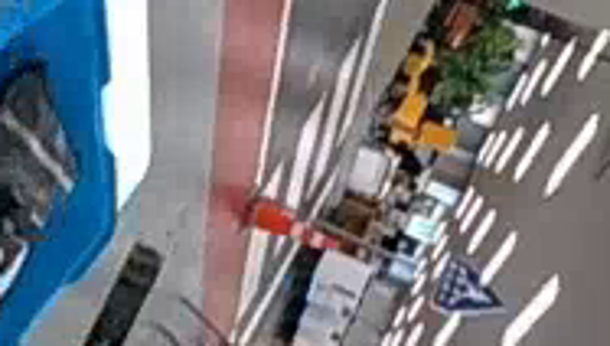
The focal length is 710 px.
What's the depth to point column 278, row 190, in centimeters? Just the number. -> 601.2
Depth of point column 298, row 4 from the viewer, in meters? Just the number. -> 4.312
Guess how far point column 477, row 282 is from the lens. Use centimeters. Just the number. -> 507.7
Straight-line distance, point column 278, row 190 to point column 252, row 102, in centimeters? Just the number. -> 182.2
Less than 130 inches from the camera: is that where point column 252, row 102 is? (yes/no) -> no
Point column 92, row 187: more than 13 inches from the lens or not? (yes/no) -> yes
